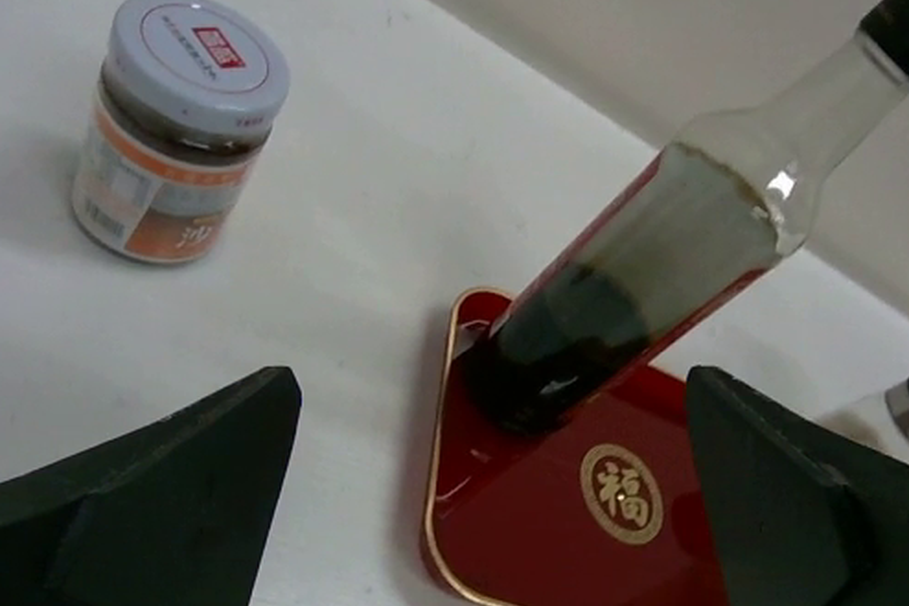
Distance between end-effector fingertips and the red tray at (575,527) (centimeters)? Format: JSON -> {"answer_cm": 22.3}
